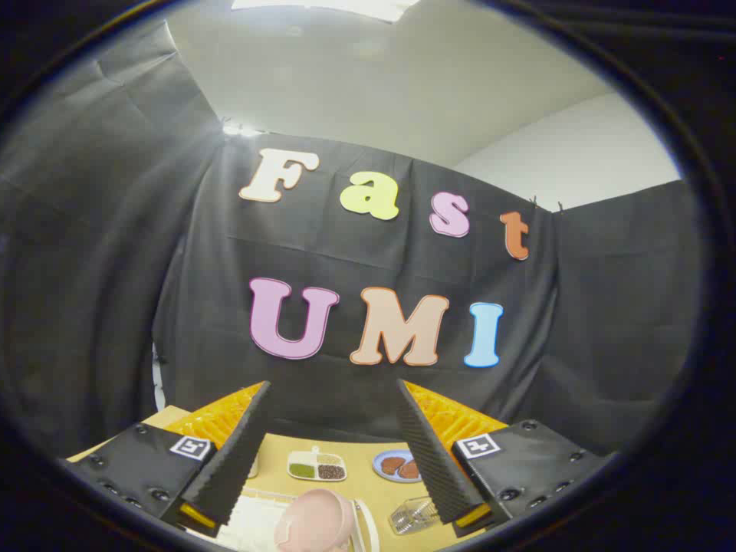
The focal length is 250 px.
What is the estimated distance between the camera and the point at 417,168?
44.45 inches

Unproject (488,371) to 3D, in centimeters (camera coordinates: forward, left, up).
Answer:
(97.1, -56.1, -48.2)

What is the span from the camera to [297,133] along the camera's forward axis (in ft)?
8.049

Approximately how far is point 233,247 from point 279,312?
325 millimetres

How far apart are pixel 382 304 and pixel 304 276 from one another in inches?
12.33

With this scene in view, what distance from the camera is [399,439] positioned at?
2.768 feet

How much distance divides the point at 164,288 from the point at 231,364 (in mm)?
411

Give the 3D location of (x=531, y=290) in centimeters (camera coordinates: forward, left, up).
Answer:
(110.5, -85.4, -7.7)

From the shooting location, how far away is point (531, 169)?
171.4 centimetres

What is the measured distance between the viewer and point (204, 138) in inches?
31.02

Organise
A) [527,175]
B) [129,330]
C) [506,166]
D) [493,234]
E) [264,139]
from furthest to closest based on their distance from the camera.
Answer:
[506,166] → [527,175] → [493,234] → [264,139] → [129,330]

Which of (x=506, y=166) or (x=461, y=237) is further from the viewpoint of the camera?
(x=506, y=166)

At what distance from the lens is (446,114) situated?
2.093 meters

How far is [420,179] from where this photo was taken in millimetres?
1116

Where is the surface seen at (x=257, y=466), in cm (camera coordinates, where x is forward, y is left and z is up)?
(43.1, 27.8, -58.9)

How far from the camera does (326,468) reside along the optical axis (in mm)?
500

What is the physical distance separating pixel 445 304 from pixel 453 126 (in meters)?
2.548

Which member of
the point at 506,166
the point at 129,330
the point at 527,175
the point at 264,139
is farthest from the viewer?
the point at 506,166

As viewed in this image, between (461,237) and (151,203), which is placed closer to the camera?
(151,203)

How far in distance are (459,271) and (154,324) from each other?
1.255 meters

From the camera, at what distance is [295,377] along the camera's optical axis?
817 millimetres

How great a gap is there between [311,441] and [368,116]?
309.5cm
